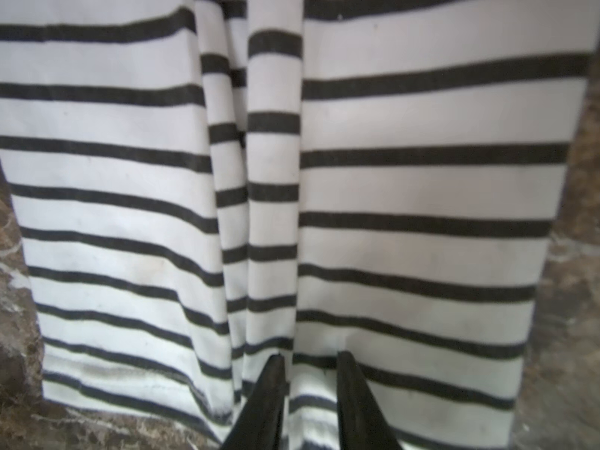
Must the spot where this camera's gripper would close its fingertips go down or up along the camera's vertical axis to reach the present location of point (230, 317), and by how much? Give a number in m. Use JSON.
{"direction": "up", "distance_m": 0.017}

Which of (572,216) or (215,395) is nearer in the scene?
(572,216)

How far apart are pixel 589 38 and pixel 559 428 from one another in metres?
0.113

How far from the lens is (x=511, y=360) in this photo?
7.7 cm

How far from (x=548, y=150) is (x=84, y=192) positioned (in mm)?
160

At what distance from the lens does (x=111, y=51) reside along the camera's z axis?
8.8 cm

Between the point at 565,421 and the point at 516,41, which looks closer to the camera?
the point at 516,41

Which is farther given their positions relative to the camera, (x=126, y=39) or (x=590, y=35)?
(x=126, y=39)

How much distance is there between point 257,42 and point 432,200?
0.214 feet

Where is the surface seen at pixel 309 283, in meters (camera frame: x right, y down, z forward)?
(0.004, 0.020, 0.090)

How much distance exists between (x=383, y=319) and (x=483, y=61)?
0.076 m

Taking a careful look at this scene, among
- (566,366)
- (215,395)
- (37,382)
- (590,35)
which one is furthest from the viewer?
(37,382)

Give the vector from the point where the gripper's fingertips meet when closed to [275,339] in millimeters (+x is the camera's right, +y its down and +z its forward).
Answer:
(-12, -10, 0)

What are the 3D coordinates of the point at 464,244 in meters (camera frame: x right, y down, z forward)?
(0.049, 0.006, 0.073)

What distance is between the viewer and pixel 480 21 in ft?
0.203

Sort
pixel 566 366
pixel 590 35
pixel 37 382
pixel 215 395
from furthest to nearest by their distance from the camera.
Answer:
pixel 37 382 → pixel 215 395 → pixel 566 366 → pixel 590 35

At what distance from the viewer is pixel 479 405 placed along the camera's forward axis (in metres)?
0.082

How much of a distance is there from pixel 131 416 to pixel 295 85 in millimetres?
183

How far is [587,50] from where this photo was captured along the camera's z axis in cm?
5.8

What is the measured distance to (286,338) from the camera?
3.75 inches

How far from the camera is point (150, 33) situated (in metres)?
0.081

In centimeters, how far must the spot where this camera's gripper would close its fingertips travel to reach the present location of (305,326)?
1.4

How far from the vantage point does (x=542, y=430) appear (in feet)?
0.279

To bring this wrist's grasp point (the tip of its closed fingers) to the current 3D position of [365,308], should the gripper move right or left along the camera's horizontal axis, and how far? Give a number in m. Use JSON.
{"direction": "right", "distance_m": 0.020}

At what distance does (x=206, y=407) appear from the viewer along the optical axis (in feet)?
0.363

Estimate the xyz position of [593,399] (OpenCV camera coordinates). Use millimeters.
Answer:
(96, 53, 78)

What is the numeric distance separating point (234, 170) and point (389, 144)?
48mm
